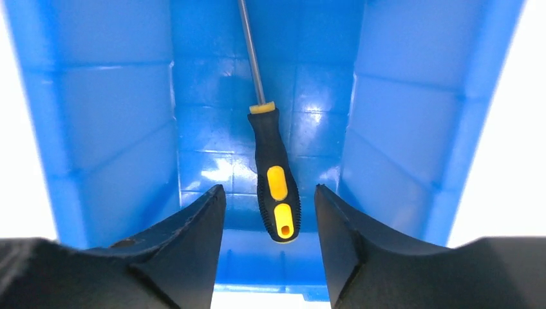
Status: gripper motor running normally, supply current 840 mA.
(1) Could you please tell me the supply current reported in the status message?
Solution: 840 mA
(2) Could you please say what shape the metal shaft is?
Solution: Long, thin and straight
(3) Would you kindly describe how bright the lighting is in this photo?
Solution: Bright, with some shiny reflections
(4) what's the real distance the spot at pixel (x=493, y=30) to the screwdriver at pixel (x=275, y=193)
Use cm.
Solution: About 13.6 centimeters.
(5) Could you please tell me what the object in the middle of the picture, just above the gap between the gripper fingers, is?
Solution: It is a screwdriver with a black and yellow handle.
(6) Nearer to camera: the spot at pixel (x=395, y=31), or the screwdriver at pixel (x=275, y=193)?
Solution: The spot at pixel (x=395, y=31).
